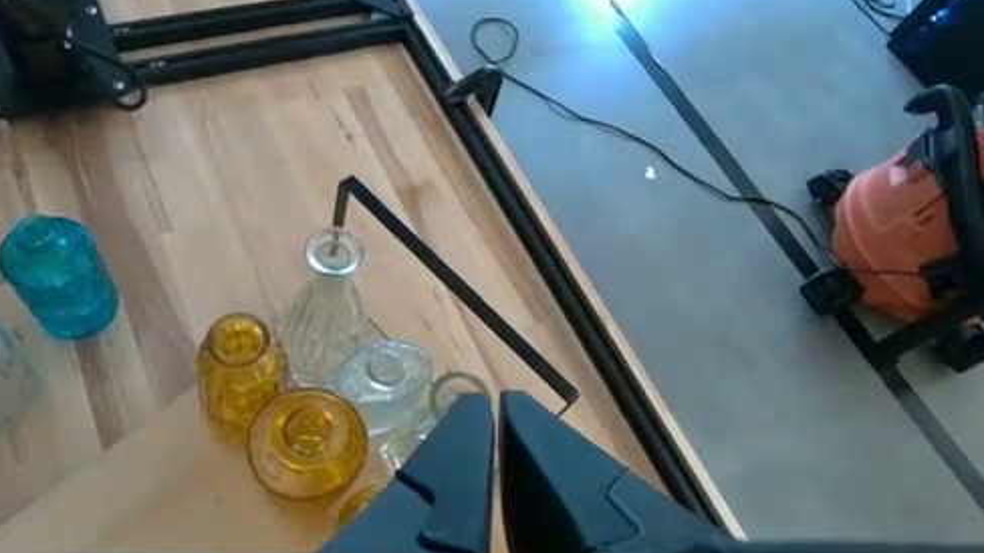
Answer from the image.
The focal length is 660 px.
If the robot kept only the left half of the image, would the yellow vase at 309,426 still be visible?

Yes

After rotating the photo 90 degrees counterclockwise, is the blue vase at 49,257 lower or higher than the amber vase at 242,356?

Lower

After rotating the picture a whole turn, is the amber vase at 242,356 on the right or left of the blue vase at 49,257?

Right

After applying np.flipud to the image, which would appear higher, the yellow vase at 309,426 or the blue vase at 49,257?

The yellow vase

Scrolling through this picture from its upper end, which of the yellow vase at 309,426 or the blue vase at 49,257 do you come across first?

The blue vase

